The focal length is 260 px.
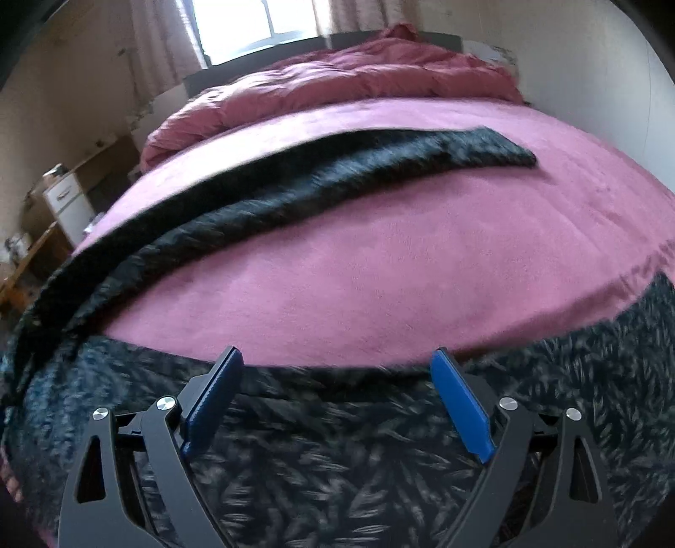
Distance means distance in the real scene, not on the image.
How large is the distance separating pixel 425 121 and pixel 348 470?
21.80 inches

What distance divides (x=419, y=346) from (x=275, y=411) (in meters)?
0.075

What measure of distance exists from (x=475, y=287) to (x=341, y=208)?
5.11 inches

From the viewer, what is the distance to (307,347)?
12.9cm

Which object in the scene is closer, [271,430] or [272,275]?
[271,430]

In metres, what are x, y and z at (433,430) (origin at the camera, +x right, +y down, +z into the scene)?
(0.040, 0.062, 0.092)

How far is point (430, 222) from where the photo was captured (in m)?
0.188

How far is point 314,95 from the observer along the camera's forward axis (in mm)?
739

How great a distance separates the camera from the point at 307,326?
13.9cm

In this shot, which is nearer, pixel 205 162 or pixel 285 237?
pixel 285 237

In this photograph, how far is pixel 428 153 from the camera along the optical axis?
23.9cm

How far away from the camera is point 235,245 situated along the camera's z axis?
20.7 centimetres

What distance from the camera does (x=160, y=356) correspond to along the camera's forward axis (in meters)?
0.133

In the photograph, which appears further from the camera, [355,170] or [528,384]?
[355,170]

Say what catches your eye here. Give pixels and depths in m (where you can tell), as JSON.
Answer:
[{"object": "bed cover", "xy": [379, 274], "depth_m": 0.158}, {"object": "white cabinet", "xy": [68, 206]}]

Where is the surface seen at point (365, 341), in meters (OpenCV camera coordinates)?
(0.013, 0.030, 0.127)

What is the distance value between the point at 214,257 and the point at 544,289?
24.5 cm

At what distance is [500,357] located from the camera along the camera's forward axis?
10.7 cm
